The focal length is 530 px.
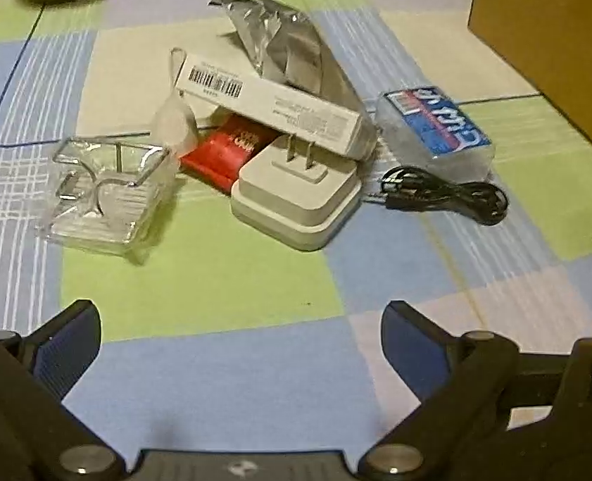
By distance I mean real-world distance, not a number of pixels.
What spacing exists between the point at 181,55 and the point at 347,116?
0.691 ft

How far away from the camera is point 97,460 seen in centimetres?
6.2

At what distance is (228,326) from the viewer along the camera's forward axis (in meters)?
0.264

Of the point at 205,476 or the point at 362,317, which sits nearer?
the point at 205,476

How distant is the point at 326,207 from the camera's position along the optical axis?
29.0cm

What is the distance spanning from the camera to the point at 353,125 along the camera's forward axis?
28.7 cm

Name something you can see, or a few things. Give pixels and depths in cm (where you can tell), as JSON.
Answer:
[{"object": "silver foil pouch", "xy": [288, 44], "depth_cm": 33.7}, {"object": "red packet", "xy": [228, 149], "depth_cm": 33.0}, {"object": "black cable", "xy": [446, 198]}, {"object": "blue tissue pack", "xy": [439, 135], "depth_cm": 33.3}, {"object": "barcode", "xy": [215, 82], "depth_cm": 31.2}, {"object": "checked tablecloth", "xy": [196, 290], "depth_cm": 27.7}]

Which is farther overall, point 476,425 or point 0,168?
point 0,168

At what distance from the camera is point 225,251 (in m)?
0.297

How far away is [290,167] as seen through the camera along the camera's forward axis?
0.300 metres

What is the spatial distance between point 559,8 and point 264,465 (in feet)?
1.458

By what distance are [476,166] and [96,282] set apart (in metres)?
0.248

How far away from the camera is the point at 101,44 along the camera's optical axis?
44.2 centimetres

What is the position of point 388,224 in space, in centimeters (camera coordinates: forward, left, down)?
(32.0, -5.6, -0.9)

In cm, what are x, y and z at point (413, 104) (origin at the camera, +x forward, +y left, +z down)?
(35.8, -8.4, -9.4)

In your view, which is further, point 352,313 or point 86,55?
point 86,55

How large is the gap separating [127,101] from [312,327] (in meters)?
0.235

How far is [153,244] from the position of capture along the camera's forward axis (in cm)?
29.5
